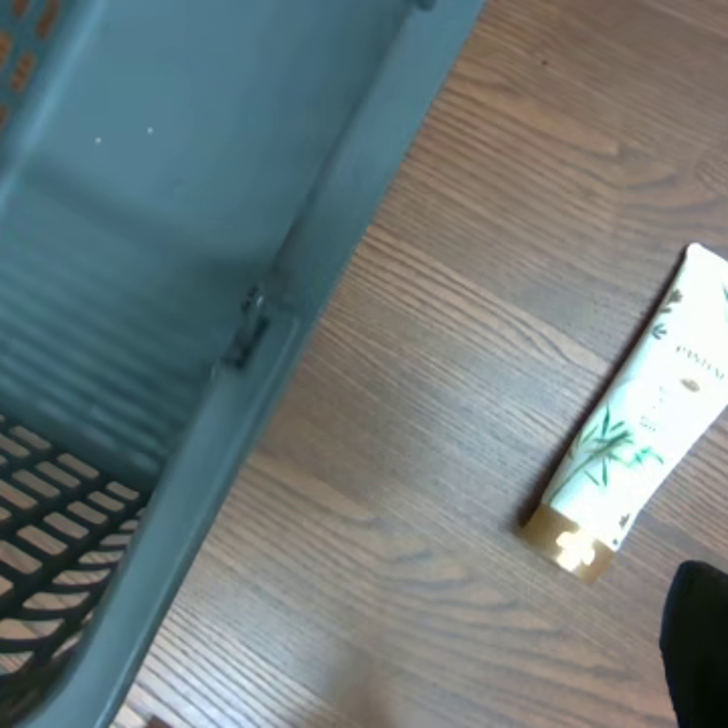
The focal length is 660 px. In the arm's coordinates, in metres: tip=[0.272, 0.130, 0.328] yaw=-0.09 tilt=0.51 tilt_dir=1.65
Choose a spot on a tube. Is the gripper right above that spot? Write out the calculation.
Tube: pixel (722, 322)
Spot straight below the gripper: (354, 443)
Gap right in the image ≈ 0.221 m
Gap up in the image ≈ 0.076 m
Image right, in the arm's axes = (cos(yaw), sin(yaw)) = (cos(-0.09), sin(-0.09)) = (0.996, -0.090)
Image up, in the arm's axes = (-sin(yaw), cos(yaw)) = (0.090, 0.996)
Move = gap right * image right + gap up * image up = 0.221 * (0.996, -0.090) + 0.076 * (0.090, 0.996) = (0.227, 0.056) m
Target = tip + move = (0.272, 0.130) + (0.227, 0.056) = (0.499, 0.186) m
Length of the move = sqrt(0.227^2 + 0.056^2) = 0.234 m
Lined up (within 0.02 m)? 0.234 >= 0.02, so no
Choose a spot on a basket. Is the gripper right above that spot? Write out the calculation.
Basket: pixel (17, 203)
Spot straight below the gripper: (354, 443)
Gap right in the image ≈ -0.239 m
Gap up in the image ≈ 0.165 m
Image right, in the arm's axes = (cos(yaw), sin(yaw)) = (cos(-0.09), sin(-0.09)) = (0.996, -0.090)
Image up, in the arm's axes = (-sin(yaw), cos(yaw)) = (0.090, 0.996)
Move = gap right * image right + gap up * image up = -0.239 * (0.996, -0.090) + 0.165 * (0.090, 0.996) = (-0.223, 0.186) m
Target = tip + move = (0.272, 0.130) + (-0.223, 0.186) = (0.049, 0.316) m
Length of the move = sqrt((-0.223)^2 + 0.186^2) = 0.290 m
Lined up (within 0.02 m)? 0.290 >= 0.02, so no
